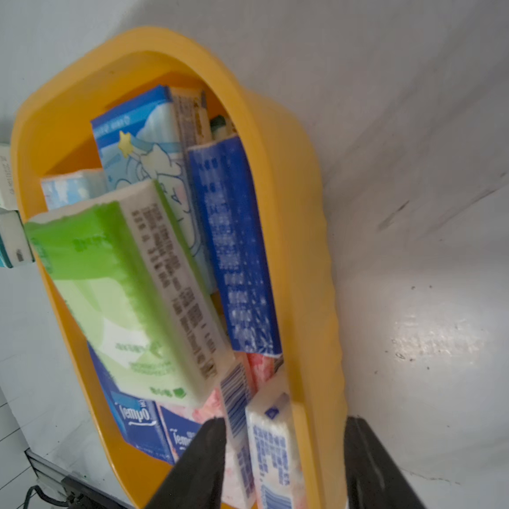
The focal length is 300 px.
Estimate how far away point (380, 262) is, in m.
0.136
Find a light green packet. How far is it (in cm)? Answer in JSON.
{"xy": [108, 244], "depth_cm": 8.8}
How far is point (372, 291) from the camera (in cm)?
14.2
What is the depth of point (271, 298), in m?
0.106
